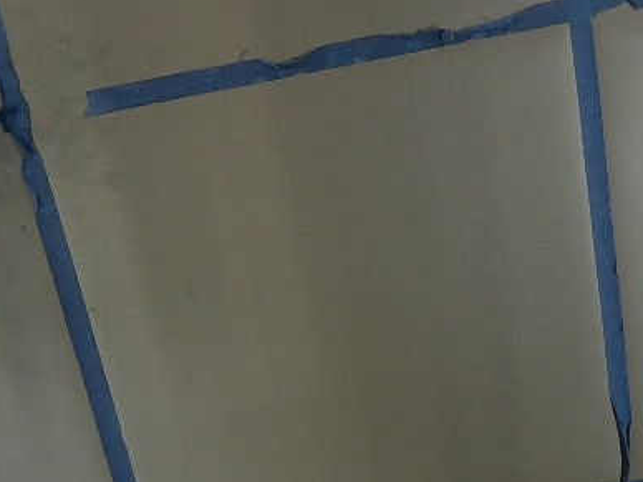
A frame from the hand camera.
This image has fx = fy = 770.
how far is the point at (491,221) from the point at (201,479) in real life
About 18.2 cm

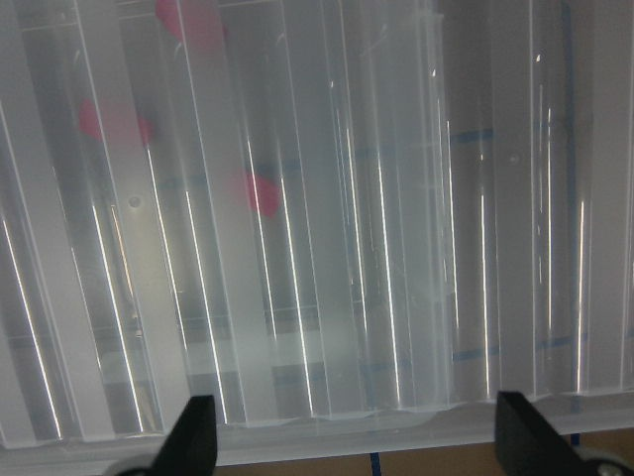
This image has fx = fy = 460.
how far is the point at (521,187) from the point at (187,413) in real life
About 26.5 cm

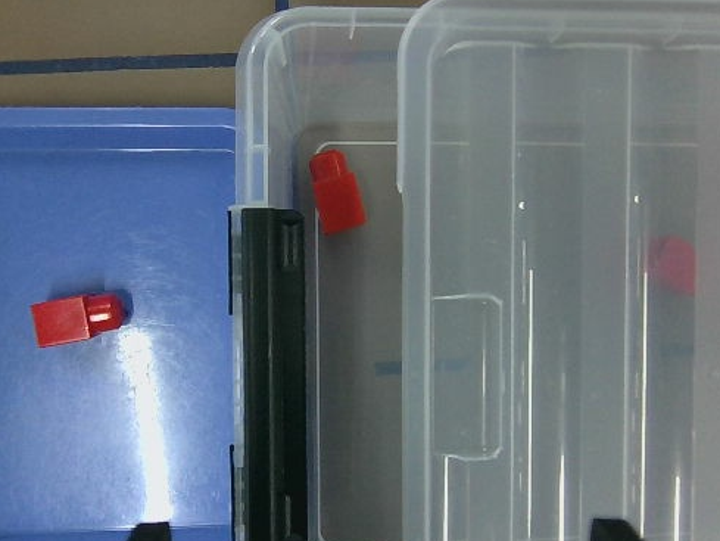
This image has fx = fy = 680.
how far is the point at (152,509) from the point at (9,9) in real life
About 38.5 cm

